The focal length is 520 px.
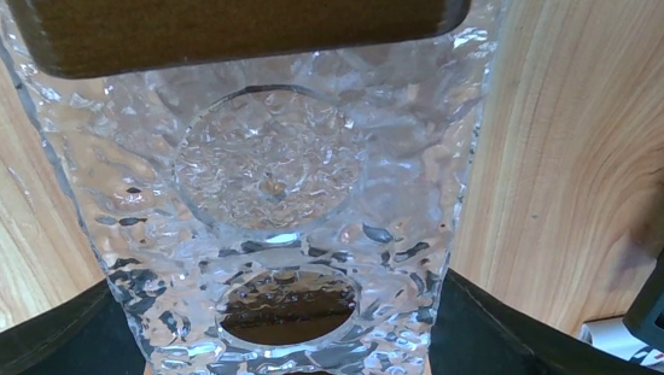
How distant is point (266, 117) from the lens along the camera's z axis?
8.1 centimetres

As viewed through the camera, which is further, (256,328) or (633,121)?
(633,121)

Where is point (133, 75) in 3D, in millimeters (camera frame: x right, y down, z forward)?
(-28, -16, 72)

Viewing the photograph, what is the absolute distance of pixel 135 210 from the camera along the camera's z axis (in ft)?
0.29

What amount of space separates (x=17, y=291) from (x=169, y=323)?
13.8cm

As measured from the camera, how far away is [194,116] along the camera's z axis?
7.9cm

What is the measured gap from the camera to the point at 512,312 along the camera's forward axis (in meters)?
0.10

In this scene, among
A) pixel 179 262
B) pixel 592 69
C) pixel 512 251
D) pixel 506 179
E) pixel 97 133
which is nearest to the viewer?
pixel 97 133

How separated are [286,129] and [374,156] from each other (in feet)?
0.05

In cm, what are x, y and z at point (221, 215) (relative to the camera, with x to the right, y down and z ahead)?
(-2.0, 0.5, 9.2)

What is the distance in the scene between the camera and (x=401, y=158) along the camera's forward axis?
0.09 meters

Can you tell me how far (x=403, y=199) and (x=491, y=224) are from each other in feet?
0.46

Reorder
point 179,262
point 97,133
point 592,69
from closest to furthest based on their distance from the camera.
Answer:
point 97,133, point 179,262, point 592,69

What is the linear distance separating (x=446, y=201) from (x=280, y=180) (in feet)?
0.10

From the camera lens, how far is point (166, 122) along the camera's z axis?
0.08 meters

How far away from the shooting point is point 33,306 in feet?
0.70

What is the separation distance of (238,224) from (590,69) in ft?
0.46

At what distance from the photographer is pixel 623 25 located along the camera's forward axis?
0.17 meters

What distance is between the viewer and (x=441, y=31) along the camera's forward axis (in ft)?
0.23

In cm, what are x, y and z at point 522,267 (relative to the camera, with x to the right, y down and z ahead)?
(8.8, 3.7, 24.8)

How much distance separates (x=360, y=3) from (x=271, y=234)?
47 mm

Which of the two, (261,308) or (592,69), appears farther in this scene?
(592,69)

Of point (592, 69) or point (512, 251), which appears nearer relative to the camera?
point (592, 69)
